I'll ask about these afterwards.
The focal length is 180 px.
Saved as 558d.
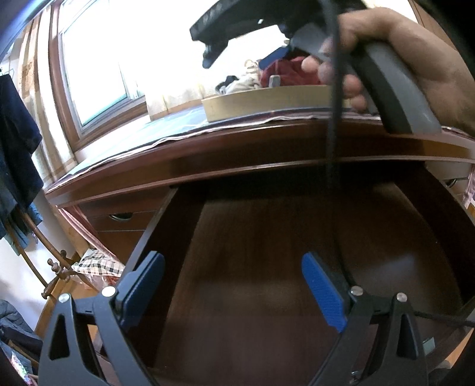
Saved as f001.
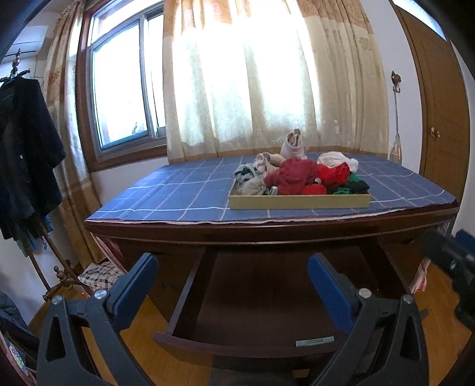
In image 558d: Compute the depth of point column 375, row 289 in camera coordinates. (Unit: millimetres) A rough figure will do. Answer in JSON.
{"result_mm": 140}

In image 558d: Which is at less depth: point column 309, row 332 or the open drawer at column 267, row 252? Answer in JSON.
{"result": "point column 309, row 332"}

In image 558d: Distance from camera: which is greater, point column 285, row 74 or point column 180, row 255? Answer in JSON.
{"result": "point column 180, row 255"}

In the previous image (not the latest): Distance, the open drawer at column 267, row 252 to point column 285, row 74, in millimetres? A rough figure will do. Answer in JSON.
{"result_mm": 226}

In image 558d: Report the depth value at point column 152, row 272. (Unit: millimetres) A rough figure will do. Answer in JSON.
{"result_mm": 88}

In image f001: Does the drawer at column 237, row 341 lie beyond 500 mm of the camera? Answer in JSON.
{"result": false}

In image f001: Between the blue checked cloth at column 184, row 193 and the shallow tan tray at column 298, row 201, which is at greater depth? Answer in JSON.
{"result": "blue checked cloth"}

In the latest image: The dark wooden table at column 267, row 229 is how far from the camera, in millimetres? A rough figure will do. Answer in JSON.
{"result_mm": 325}

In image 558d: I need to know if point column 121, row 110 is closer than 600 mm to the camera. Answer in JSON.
{"result": false}

